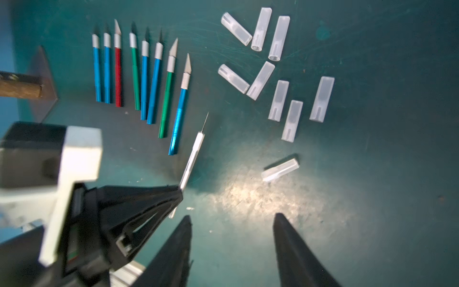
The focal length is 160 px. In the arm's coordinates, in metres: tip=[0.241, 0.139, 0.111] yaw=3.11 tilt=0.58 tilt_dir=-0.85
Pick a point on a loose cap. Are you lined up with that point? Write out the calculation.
Loose cap: pixel (280, 170)
Where the gripper would land: (266, 176)
Offset right in the image: about 0.015 m
Offset up in the image: about 0.008 m
Image right, in the arm's axes = (cos(yaw), sin(yaw)) = (cos(3.11), sin(3.11)) = (-1.000, 0.032)
Image up, in the arm's axes = (-sin(yaw), cos(yaw)) = (-0.032, -1.000)
Move = offset right * image right + offset up * image up = 0.015 * (-1.000, 0.032) + 0.008 * (-0.032, -1.000) = (-0.015, -0.008) m
New position = tip + move = (0.241, 0.139) + (-0.015, -0.008) = (0.226, 0.131) m
Distance to move = sqrt((-0.015)^2 + (-0.008)^2) = 0.017 m
Lined up (within 0.02 m)? 0.017 < 0.02, so yes
